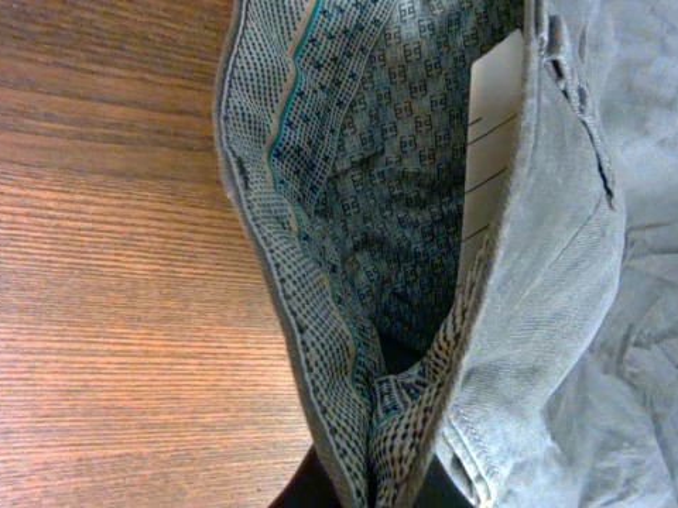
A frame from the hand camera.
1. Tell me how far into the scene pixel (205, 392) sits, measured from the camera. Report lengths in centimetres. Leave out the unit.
18
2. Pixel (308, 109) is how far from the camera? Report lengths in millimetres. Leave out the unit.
152
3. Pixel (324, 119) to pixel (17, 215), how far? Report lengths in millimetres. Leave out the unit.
98
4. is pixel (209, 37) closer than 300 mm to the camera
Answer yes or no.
yes
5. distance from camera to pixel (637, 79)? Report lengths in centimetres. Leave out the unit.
20
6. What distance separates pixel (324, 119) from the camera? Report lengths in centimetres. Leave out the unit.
16
